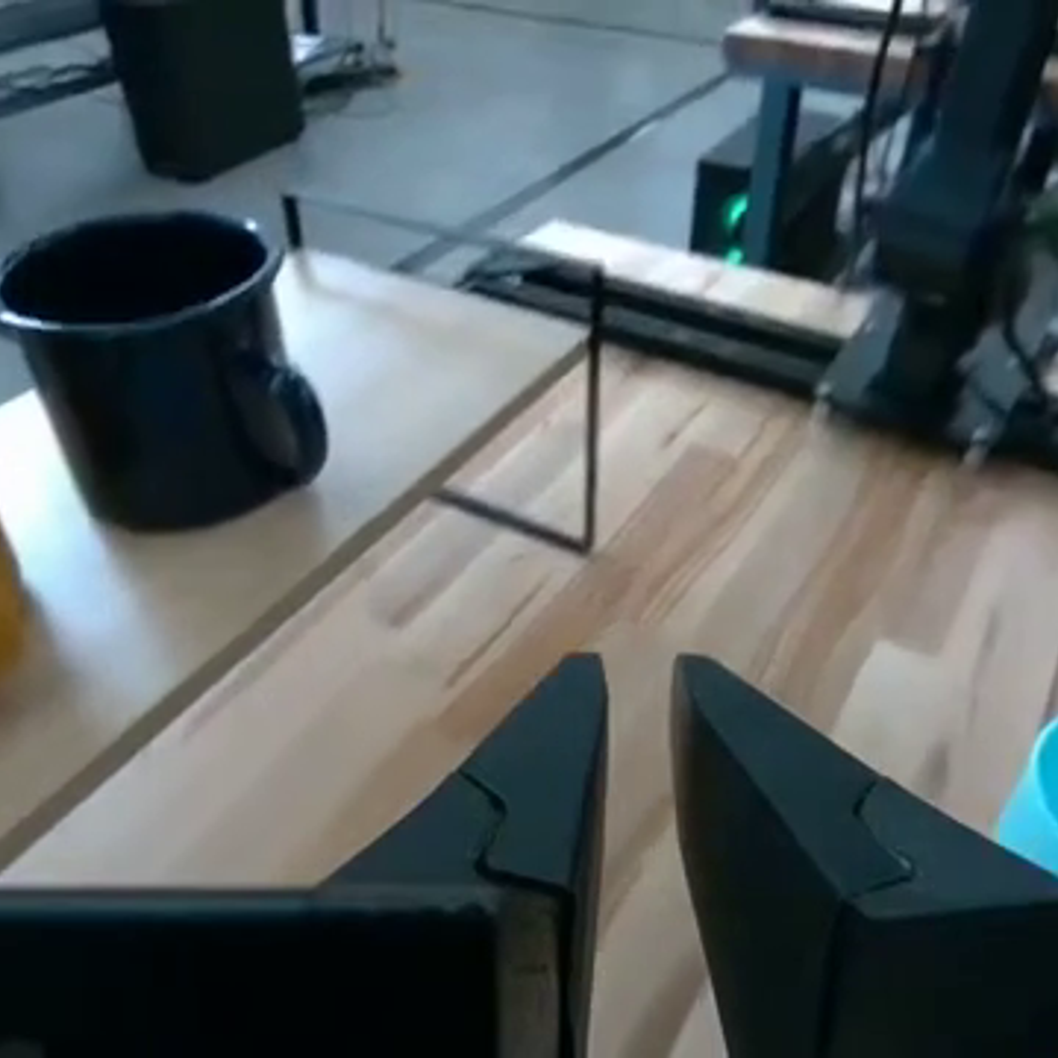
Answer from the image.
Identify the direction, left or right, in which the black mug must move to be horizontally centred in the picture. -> right
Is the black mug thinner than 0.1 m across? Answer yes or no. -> yes
